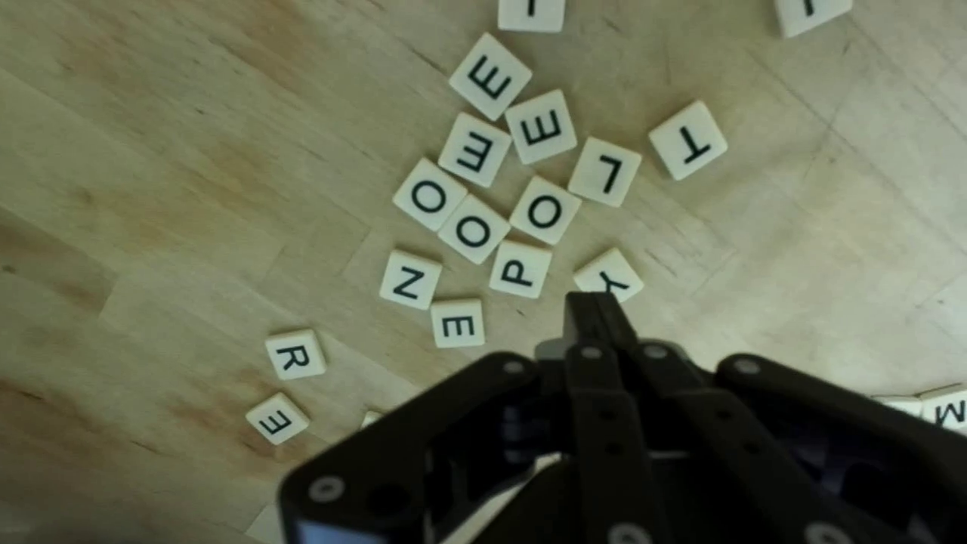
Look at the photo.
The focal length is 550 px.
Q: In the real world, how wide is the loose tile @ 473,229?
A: 1.8 centimetres
